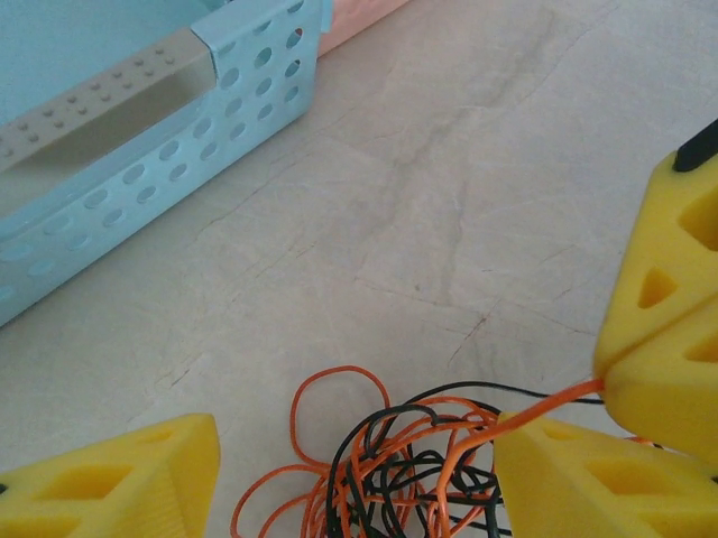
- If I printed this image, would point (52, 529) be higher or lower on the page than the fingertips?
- In the image, point (52, 529) appears lower than the fingertips.
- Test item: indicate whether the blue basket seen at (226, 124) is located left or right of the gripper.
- Left, as far as I can tell.
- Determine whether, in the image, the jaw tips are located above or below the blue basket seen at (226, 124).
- The jaw tips appear below the blue basket seen at (226, 124) in the image.
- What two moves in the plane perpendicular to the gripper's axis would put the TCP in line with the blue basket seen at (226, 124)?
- Shift 4.9cm left and 4.9cm up.
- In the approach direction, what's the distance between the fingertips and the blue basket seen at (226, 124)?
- Estimated 10.8cm.
